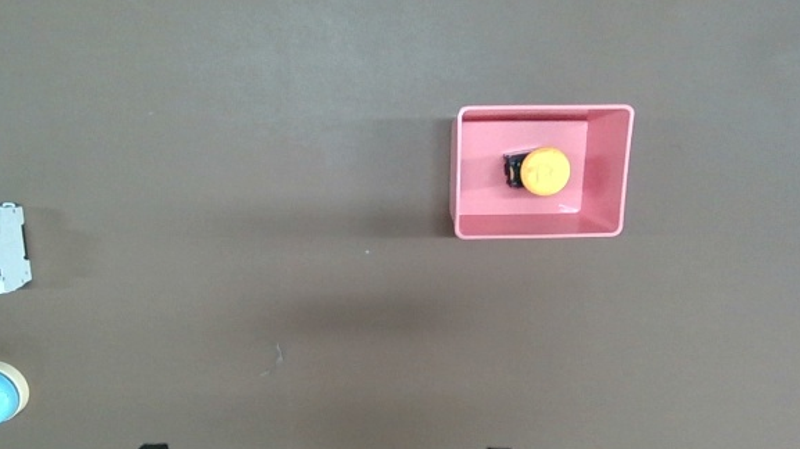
A grasp on the yellow button at (545, 166) requires a jaw opening of about 3.8 cm.
distance from the pink bin at (490, 209) to the yellow button at (545, 166) is roughly 9.7 cm
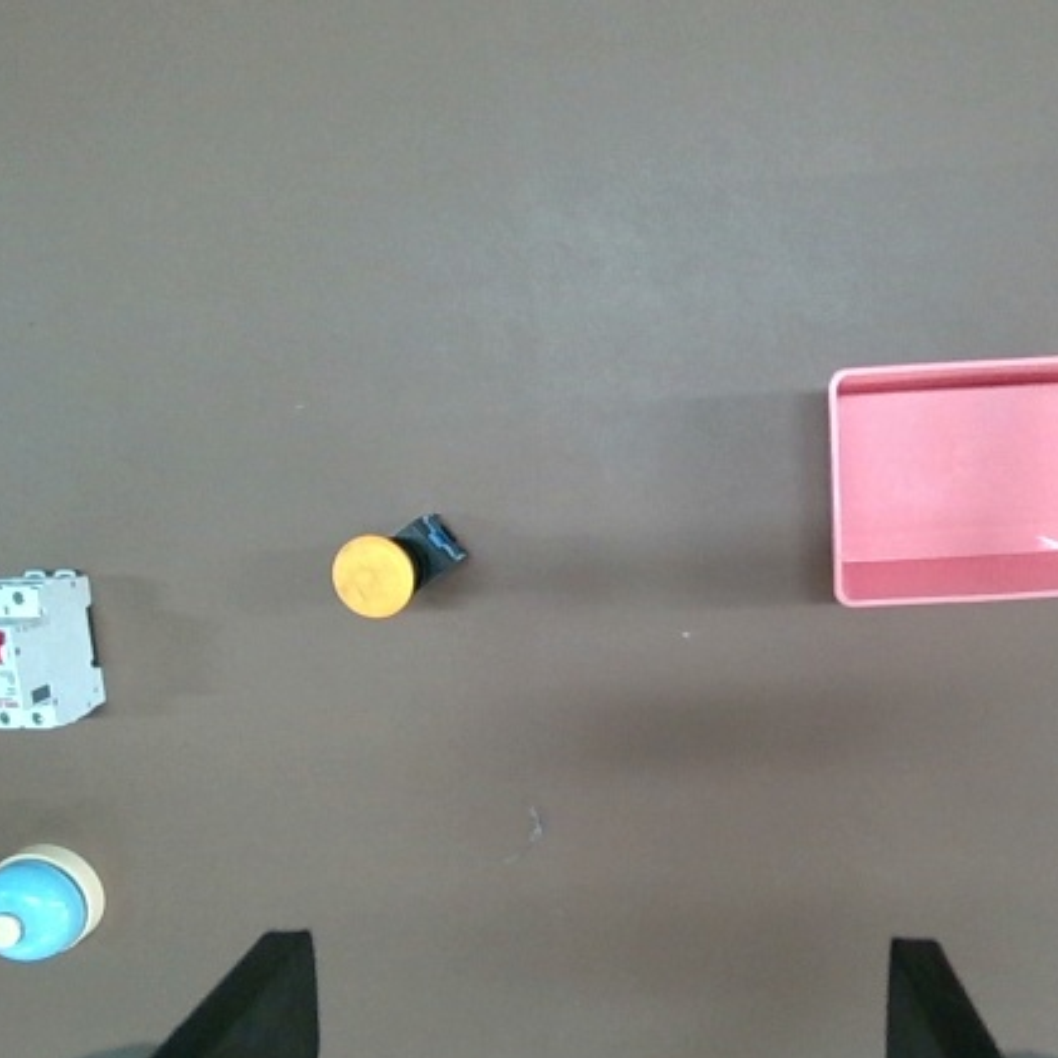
distance from the pink bin at (991, 479) to the yellow button at (376, 578) is roughly 31.3 cm
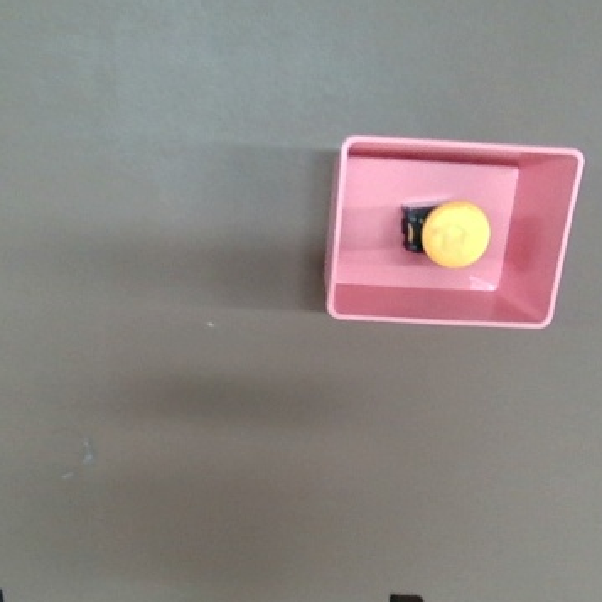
distance from the yellow button at (456, 231) to the pink bin at (523, 186) is roughly 10.3 cm
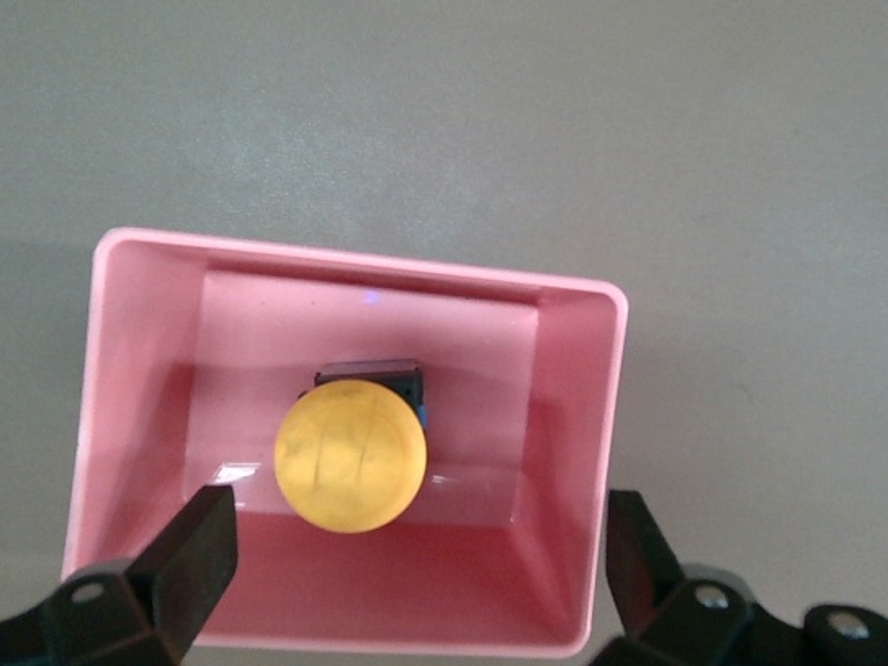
distance from the yellow button at (350, 441) to the pink bin at (211, 329) is roughly 10.0 cm
